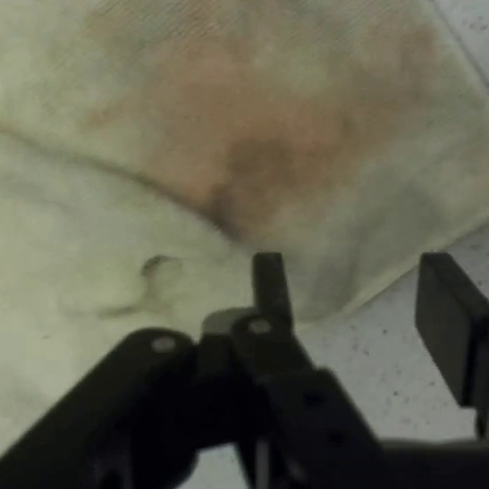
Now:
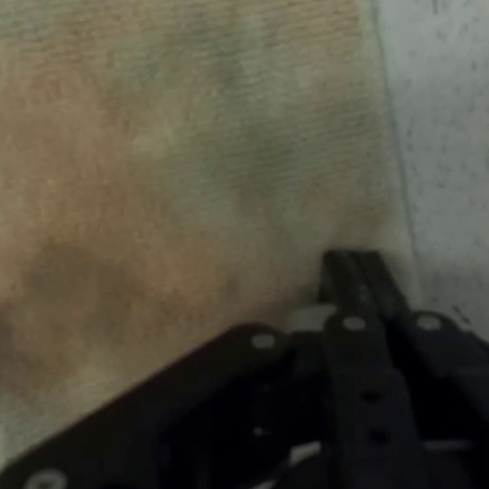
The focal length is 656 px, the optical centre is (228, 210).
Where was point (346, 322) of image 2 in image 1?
on the gripper
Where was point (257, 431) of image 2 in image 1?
on the gripper
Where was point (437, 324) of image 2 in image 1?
on the gripper
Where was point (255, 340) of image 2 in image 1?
on the gripper
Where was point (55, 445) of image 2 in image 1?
on the gripper
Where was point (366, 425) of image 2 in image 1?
on the gripper
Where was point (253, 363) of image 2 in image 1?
on the gripper
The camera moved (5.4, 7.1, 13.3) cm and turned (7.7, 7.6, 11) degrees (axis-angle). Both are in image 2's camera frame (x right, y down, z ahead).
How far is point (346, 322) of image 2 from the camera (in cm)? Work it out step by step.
Same point in image 1: it moves with the camera, so can't triangulate
Estimated depth ≈ 12.8 cm
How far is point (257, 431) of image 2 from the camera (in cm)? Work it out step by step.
Same point in image 1: it moves with the camera, so can't triangulate
Estimated depth ≈ 12.3 cm
